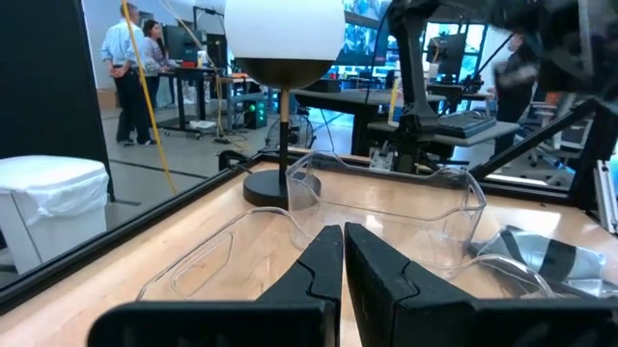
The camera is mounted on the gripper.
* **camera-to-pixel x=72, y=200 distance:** 1.22 meters
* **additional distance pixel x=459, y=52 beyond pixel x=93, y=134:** 1.19 meters
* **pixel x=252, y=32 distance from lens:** 0.46 meters
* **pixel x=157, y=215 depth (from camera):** 0.49 meters
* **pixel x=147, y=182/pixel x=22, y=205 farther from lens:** pixel x=147, y=182
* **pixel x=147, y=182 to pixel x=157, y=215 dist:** 2.52 meters
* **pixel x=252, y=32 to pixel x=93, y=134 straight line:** 2.05 meters
